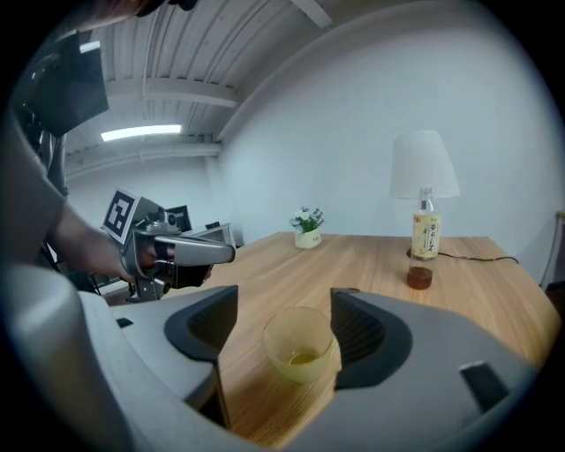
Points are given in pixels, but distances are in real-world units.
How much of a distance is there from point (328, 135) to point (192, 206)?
8.723ft

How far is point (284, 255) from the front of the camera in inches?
19.76

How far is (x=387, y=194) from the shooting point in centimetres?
74.0

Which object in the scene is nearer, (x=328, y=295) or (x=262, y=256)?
(x=328, y=295)

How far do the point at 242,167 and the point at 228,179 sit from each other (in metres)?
0.544

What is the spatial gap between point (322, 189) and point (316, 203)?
14.0 centimetres

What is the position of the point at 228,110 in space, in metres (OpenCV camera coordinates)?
(-0.784, -1.658, 1.544)

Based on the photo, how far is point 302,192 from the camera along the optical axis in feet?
4.036

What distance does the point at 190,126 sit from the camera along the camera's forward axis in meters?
1.787

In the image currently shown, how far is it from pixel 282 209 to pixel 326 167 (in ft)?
2.186

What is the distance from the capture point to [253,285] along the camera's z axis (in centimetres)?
34.4

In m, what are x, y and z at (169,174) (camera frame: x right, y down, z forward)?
(-2.179, -0.955, 2.057)

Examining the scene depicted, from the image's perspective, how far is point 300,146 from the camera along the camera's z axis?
3.587 feet

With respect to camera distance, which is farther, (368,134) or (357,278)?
(368,134)

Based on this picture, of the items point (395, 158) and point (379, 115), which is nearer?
point (395, 158)

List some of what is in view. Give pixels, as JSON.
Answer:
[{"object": "cup", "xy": [300, 343]}]

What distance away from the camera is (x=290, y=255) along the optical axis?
49.1 cm

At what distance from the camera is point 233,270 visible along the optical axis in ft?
1.517
